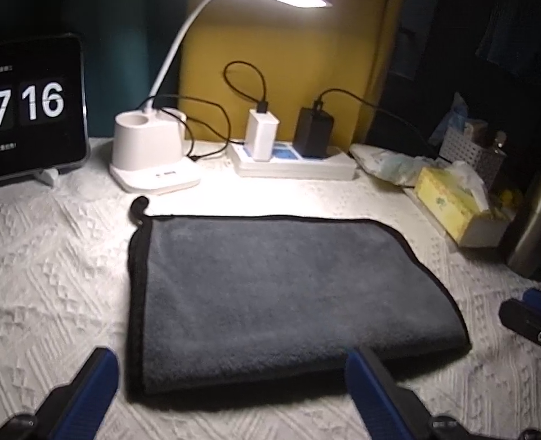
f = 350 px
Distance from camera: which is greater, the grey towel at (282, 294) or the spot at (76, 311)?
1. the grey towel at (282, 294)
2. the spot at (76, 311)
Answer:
1
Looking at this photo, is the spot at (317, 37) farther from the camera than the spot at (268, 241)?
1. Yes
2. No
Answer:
1
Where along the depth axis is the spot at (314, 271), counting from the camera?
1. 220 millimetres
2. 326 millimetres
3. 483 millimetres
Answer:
2
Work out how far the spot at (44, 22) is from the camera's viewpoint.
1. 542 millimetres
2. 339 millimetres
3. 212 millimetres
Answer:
2
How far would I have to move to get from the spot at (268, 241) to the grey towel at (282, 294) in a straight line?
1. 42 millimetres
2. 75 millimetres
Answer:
2
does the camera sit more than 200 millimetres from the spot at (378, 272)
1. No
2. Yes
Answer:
2
